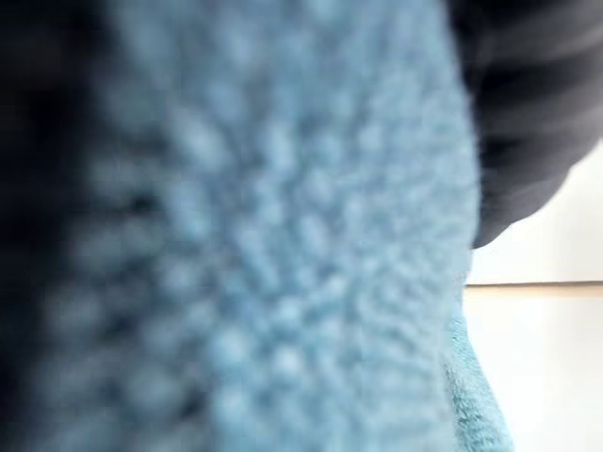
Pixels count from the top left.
Work out how far the spot at (236,14) is from the camera's viewpoint. In cm, please. Format: JSON -> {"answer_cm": 2.6}
Tell me the distance between the spot at (408,90) and the spot at (179,102). In cm, please. Format: JSON -> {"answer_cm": 2.5}
Depth to the spot at (408,90), please. In cm, please. Format: JSON -> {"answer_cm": 3.4}
Give me the range from the camera to the spot at (32,227). In cm, please. Format: JSON -> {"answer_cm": 2.5}
Could you estimate how far the spot at (157,398) is from the camera in cm? Format: JSON -> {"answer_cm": 2.7}
Distance of the spot at (179,102) from camera < 5 cm? Format: JSON -> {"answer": true}
